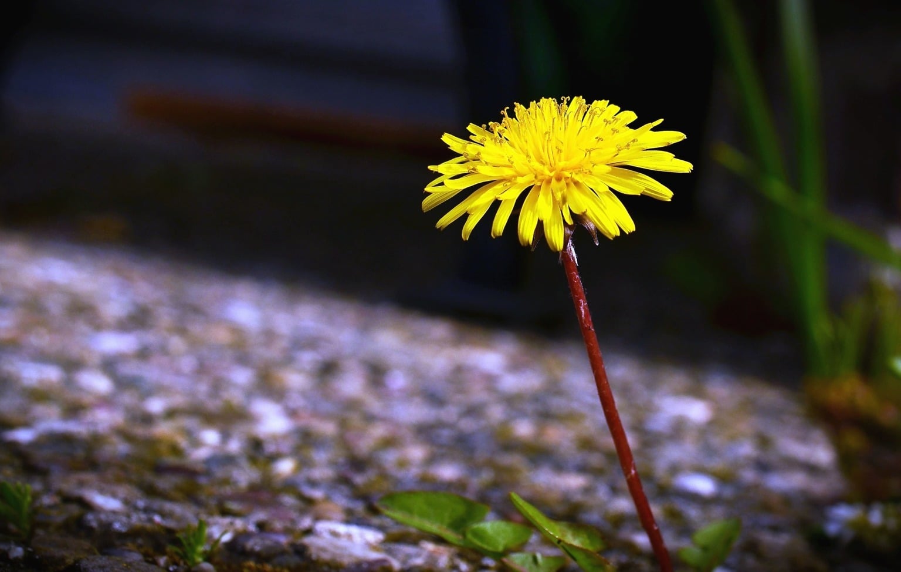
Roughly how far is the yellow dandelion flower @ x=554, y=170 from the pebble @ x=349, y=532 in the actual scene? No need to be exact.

Approx. 8 cm

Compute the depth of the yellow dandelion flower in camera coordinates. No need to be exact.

Approx. 16 cm

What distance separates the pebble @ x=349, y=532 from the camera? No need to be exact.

Approx. 21 cm

